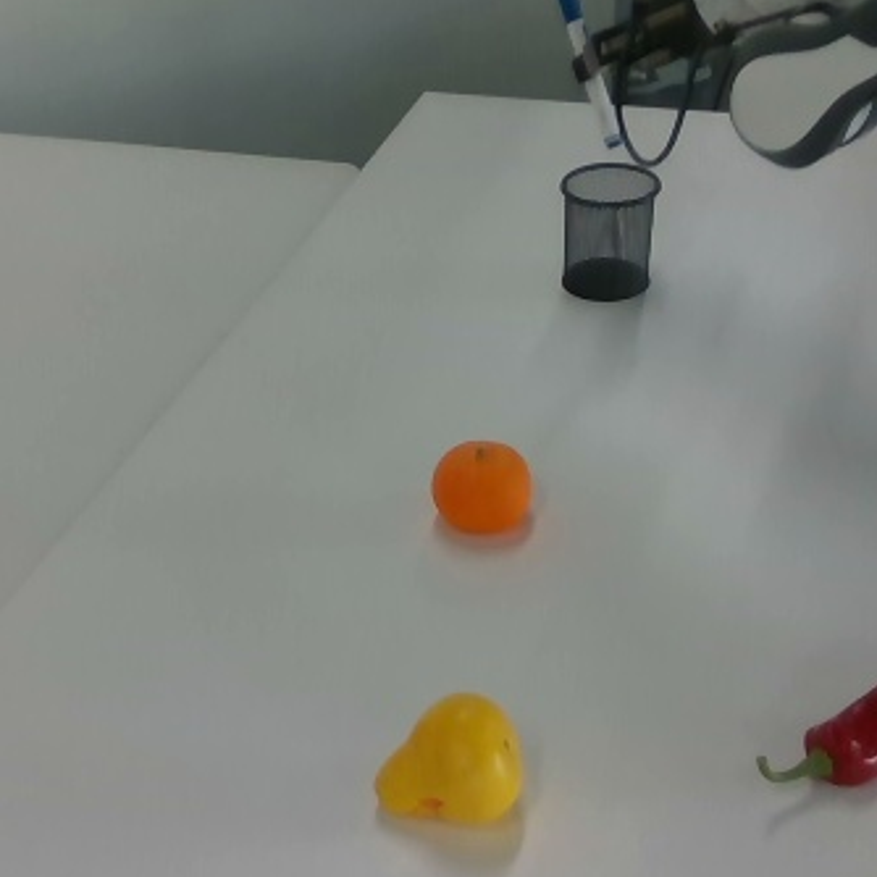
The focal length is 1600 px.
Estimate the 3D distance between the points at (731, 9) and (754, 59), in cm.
11.1
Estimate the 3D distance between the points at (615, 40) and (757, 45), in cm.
20.3
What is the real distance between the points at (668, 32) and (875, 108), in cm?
21.1
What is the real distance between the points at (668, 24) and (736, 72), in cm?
15.4
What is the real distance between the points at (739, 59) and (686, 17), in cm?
12.7
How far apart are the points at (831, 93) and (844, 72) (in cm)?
1.7
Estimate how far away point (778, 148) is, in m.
1.14
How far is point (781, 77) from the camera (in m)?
1.11
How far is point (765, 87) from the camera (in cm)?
111.7
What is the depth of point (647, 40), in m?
1.30
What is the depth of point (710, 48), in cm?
127.9
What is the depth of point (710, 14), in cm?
123.1
